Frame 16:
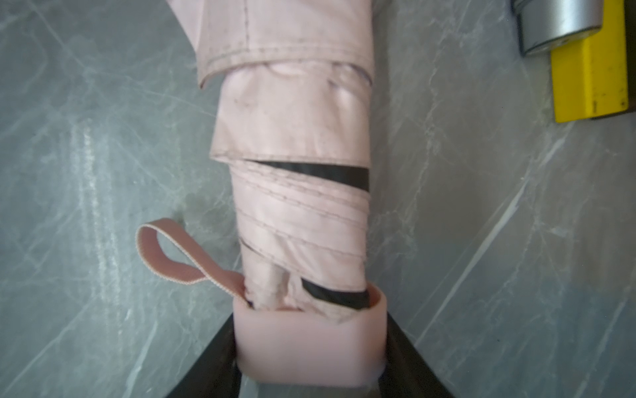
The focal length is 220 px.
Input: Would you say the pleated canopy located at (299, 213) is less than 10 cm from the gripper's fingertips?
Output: Yes.
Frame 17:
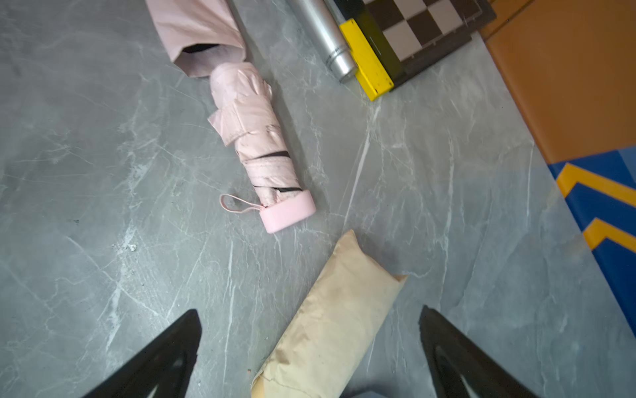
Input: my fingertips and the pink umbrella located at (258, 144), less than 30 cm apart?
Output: Yes.
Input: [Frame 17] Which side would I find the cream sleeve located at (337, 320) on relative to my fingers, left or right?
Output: Right.
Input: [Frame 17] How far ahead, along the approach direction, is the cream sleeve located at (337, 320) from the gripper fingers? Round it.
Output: 7 cm.
